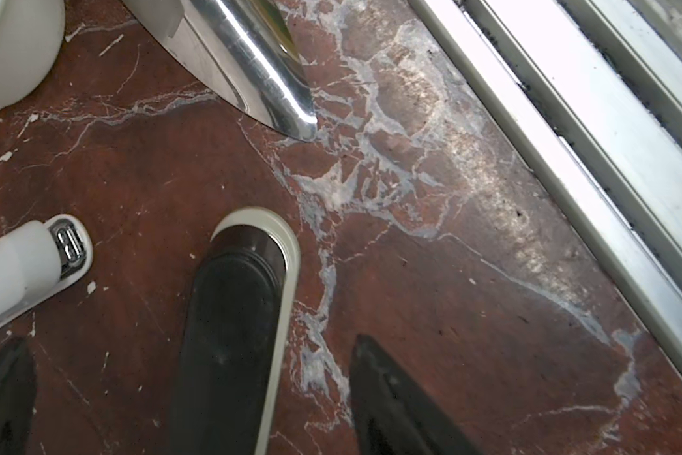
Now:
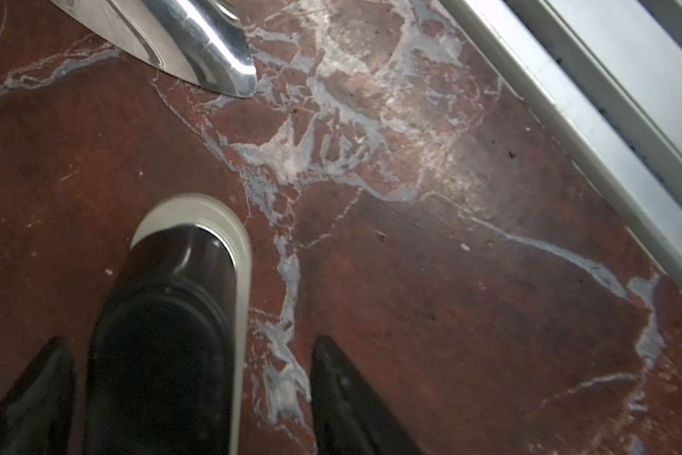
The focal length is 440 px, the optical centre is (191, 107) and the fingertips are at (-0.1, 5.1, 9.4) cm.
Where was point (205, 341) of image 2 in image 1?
[264, 291]
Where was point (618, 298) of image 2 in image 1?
[602, 344]
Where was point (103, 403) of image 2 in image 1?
[197, 319]
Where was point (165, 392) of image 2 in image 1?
[236, 317]
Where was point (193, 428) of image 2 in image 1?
[251, 343]
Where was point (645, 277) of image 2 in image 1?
[628, 330]
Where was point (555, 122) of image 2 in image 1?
[558, 192]
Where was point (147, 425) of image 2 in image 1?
[222, 336]
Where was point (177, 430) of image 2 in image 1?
[241, 343]
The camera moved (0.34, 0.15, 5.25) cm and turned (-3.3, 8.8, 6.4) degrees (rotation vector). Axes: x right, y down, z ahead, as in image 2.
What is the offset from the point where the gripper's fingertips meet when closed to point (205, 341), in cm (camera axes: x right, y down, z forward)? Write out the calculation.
In image 1: (264, 291)
Lens distortion: small
Corrected for the turn = (264, 291) rotated by (3.3, -8.8, -6.4) degrees = (213, 254)
Parallax in y = 254 - 341 = -87 px
Pixels from centre = 254 - 107 = 147 px
Depth = (focal length * move down - pixels from centre * move ahead) / parallax = (440 * 0.15 - 147 * 5.25) / (-87) = (66 - 771.75) / (-87) = -705.75 / (-87) = 8.1 cm
Right of the camera ≈ 0.3 cm
Down from the camera ≈ 4.0 cm
Offset = (right, down, depth) - fingertips = (0.3, 4.0, 8.1) - (-0.1, 5.1, 9.4) = (0.4, -1.1, -1.3) cm
Would closing now pinch that exact spot? maybe
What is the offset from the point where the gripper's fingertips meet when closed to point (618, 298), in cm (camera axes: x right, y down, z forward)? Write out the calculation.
In image 1: (602, 344)
Lens distortion: small
Corrected for the turn = (602, 344) rotated by (3.3, -8.8, -6.4) degrees = (501, 250)
Parallax in x = 501 - 618 = -117 px
Pixels from centre = 501 - 191 = 310 px
Depth = (focal length * move right - pixels from centre * move ahead) / parallax = (440 * 0.34 - 310 * 5.25) / (-117) = (149.6 - 1627.5) / (-117) = -1477.9 / (-117) = 12.6 cm
Right of the camera ≈ 12.3 cm
Down from the camera ≈ 5.1 cm
Offset = (right, down, depth) - fingertips = (12.3, 5.1, 12.6) - (-0.1, 5.1, 9.4) = (12.4, 0.0, 3.2) cm
Would closing now pinch that exact spot? no
